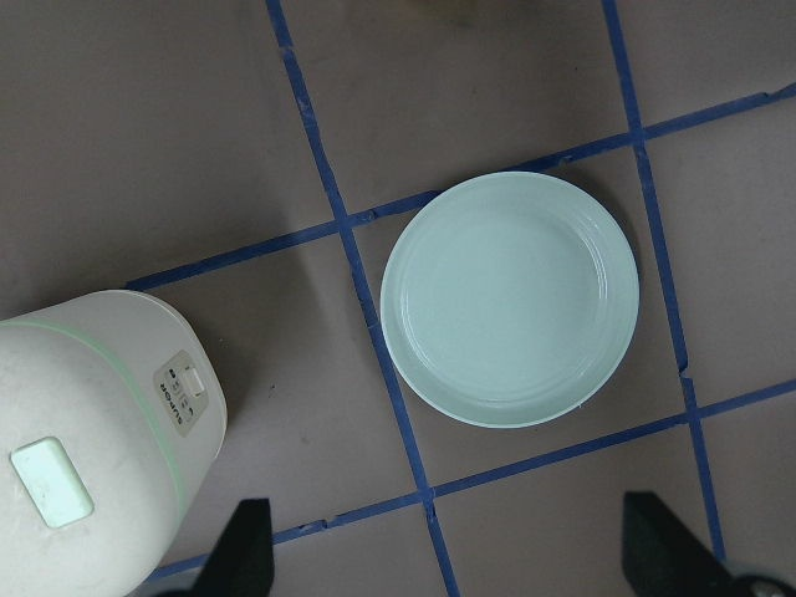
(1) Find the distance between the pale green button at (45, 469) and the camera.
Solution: 281 millimeters
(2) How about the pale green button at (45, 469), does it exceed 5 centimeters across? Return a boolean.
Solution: false
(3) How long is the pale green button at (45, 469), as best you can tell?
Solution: 44 millimeters
